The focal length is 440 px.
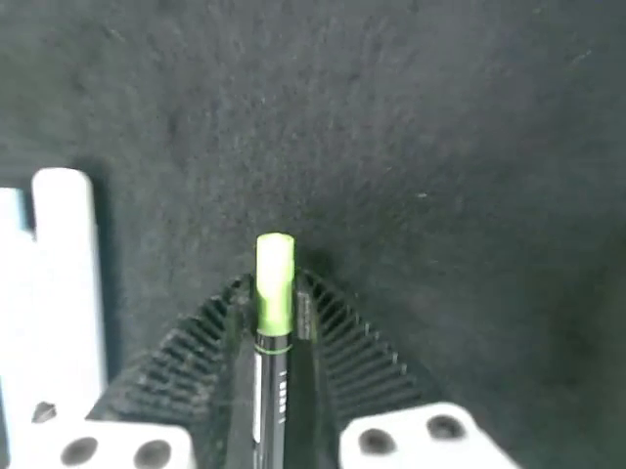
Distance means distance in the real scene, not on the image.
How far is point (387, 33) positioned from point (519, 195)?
63 mm

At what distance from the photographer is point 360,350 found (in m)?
0.099

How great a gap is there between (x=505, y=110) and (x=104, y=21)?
0.384ft

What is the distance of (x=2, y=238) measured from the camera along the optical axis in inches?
4.90

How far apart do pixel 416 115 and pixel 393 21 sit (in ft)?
0.087

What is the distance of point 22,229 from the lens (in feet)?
0.413

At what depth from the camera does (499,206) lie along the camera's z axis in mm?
137

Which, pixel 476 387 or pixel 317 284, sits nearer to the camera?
pixel 317 284

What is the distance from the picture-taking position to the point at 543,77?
0.427ft

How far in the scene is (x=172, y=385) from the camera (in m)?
0.087

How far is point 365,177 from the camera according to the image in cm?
13.3

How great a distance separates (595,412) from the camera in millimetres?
153

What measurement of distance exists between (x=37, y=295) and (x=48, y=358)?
0.020 m

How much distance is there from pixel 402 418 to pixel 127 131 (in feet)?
0.349

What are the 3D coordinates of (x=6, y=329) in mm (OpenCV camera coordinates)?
(-94, 28, 130)

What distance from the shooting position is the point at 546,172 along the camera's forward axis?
0.445 feet

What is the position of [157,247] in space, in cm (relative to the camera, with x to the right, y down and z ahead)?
(-5.1, 0.4, 13.5)

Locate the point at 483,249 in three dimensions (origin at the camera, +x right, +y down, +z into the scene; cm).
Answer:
(5.1, 0.5, 14.0)

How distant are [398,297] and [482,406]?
0.163 feet
